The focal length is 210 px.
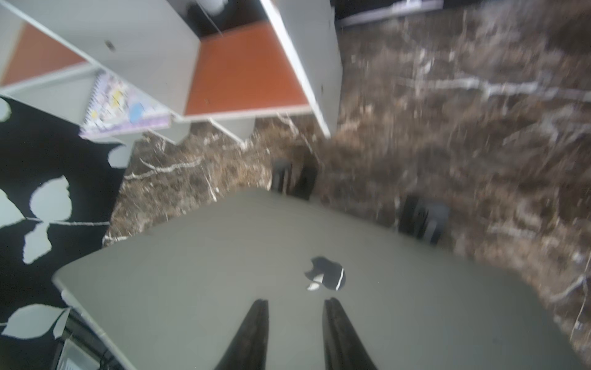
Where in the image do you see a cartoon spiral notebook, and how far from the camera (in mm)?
(121, 105), 448 mm

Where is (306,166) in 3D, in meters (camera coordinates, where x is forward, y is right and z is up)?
(0.396, 0.027, 0.042)

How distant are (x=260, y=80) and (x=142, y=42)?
17.1 cm

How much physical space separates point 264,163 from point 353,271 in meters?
0.30

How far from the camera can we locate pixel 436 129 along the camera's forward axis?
328mm

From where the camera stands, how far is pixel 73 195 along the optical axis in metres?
0.54

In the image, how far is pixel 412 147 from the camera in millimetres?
336

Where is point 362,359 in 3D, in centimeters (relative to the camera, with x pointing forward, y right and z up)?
(6.0, 2.0, -4.6)

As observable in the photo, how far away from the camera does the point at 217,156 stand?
48.9cm

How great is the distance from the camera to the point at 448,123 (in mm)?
324

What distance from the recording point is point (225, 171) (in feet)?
1.54

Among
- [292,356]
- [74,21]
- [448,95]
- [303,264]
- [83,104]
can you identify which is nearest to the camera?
[292,356]

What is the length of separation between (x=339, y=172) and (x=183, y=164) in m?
0.40

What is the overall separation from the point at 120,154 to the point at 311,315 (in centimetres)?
73.9

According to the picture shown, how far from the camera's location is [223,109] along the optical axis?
0.34 m

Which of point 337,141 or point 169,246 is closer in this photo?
point 169,246

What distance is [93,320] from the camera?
0.12 metres

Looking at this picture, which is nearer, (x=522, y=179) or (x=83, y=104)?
(x=522, y=179)
